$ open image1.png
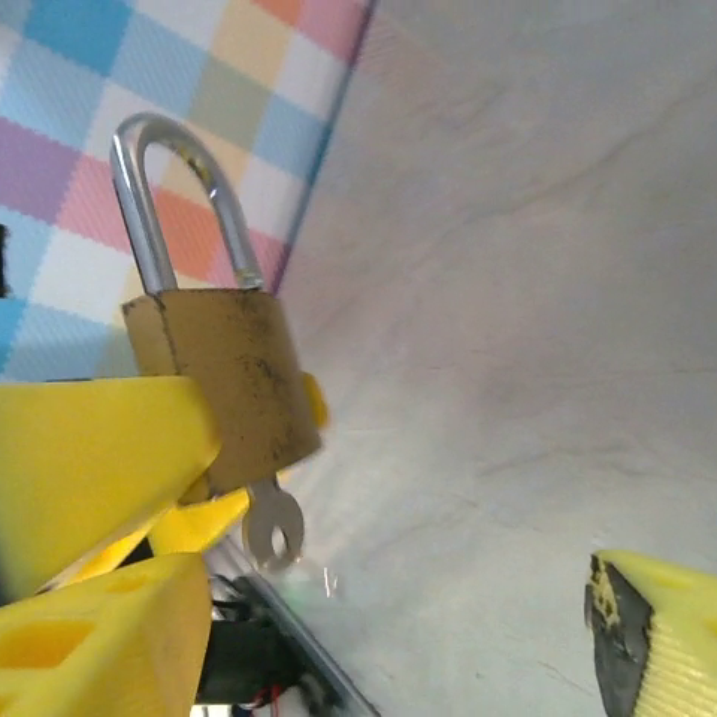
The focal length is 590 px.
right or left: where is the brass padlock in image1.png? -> left
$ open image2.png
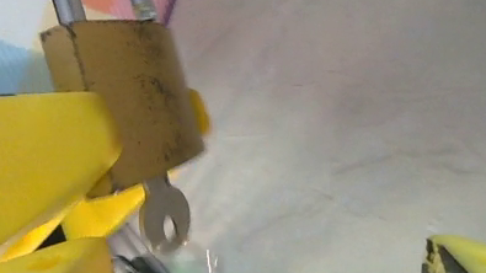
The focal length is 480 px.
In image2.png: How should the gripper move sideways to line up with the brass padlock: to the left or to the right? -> left
